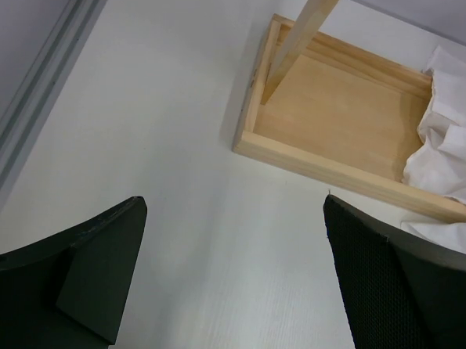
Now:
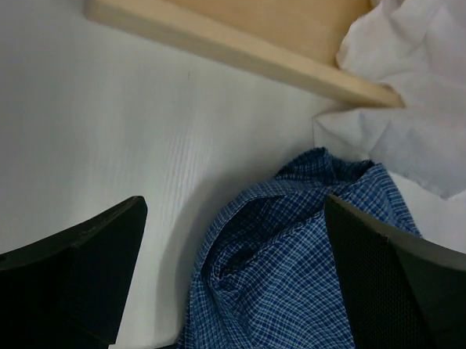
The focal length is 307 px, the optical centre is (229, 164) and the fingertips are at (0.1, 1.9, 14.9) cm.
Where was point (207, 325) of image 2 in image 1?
out of view
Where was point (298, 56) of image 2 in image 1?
[365, 172]
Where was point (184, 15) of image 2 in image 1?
[285, 146]
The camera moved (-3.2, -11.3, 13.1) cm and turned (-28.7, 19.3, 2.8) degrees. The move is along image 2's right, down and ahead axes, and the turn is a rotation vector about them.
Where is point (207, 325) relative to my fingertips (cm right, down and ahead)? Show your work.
Same point in image 1: out of view, so can't triangulate
Estimated depth ≈ 29.4 cm
Right of the camera ≈ -2.2 cm
Down from the camera ≈ 15.7 cm
Offset = (right, down, depth) - fingertips = (-2.2, 15.7, 29.4) - (0.1, 1.9, 14.9) = (-2.3, 13.8, 14.5) cm
Would the fingertips close on that exact spot? no
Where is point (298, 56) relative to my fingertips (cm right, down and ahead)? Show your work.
Same point in image 1: (365, 172)
Lens distortion: small
With the camera's turn undone = (365, 172) rotated by (28.7, -19.3, -2.8) degrees = (257, 7)
Disparity in y = 7 - 56 = -49 px
Pixels from centre = 7 - 164 = -157 px
Depth = (focal length * move down - pixels from centre * move ahead) / disparity = (307 * (-11.3) - (-157) * 13.1) / (-49) = (-3469.1 - (-2056.7)) / (-49) = -1412.4 / (-49) = 28.8 cm
Right of the camera = (x - centre x) * depth / focal length = (298 - 229) * 28.8 / 307 = 6.5 cm
Down from the camera = (y - centre y) * depth / focal length = (56 - 164) * 28.8 / 307 = -10.1 cm
Offset = (right, down, depth) - fingertips = (6.5, -10.1, 28.8) - (0.1, 1.9, 14.9) = (6.4, -12.0, 13.9) cm
Would the fingertips close on that exact spot? no
